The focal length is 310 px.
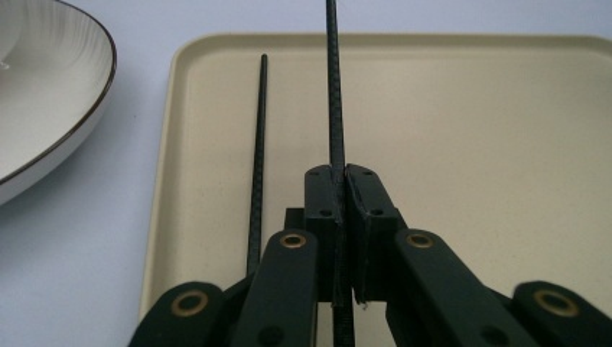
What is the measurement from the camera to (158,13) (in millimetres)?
247

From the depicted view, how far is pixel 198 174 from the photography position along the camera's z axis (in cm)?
15.2

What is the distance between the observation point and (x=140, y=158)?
0.515 ft

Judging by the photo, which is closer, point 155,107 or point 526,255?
point 526,255

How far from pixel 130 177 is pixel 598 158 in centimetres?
26.8

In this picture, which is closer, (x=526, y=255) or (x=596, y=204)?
(x=526, y=255)

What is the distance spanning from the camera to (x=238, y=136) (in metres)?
0.171

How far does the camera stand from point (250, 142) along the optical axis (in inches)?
6.66

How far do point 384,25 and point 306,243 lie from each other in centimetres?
26.3

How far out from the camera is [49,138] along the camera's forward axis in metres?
0.150

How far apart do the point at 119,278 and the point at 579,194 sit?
23.2 centimetres

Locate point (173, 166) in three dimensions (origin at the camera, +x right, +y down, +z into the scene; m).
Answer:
(-0.063, -0.003, 0.150)

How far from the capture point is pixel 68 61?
0.598 feet

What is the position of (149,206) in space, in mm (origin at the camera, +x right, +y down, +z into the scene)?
(-71, 15, 141)

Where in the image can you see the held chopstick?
(332, 87)

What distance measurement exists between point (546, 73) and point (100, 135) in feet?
1.051

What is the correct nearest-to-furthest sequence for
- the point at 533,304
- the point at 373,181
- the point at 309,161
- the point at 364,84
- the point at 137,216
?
the point at 533,304 → the point at 373,181 → the point at 137,216 → the point at 309,161 → the point at 364,84

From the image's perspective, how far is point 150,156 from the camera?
0.159m

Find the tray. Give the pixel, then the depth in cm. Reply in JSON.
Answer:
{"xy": [468, 130], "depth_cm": 19.6}
